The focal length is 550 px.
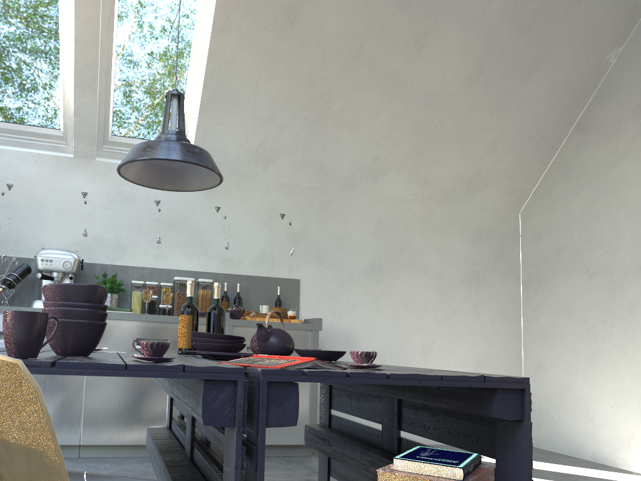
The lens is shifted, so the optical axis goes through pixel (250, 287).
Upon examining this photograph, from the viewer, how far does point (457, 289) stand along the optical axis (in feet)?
17.8

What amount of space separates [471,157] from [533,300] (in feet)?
5.11

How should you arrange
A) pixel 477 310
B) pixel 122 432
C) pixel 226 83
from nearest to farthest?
pixel 122 432 < pixel 226 83 < pixel 477 310

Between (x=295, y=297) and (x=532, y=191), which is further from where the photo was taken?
(x=532, y=191)

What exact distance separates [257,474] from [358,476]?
1312 millimetres

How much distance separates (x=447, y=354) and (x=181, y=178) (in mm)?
3815

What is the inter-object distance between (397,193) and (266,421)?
4413mm

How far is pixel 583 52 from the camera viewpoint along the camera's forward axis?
463 centimetres

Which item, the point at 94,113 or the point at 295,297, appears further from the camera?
the point at 295,297

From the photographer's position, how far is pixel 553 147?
5.22m

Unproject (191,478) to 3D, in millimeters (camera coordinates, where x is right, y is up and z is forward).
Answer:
(-194, -583, 1672)

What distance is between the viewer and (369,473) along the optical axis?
2161mm

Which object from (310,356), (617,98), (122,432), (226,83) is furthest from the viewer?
(617,98)

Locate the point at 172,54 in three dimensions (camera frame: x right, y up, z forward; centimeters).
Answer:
(-62, 184, 432)

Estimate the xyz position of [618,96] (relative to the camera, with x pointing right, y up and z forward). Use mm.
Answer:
(3125, 1625, 4658)

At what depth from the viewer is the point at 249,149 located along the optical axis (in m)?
4.79

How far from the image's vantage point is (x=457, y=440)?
1.79 m

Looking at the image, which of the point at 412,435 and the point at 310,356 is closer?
the point at 310,356

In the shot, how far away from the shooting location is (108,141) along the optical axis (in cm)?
469

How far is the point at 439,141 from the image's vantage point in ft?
16.4

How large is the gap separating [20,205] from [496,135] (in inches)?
167

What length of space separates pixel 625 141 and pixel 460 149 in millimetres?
1288

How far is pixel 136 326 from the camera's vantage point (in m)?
4.06
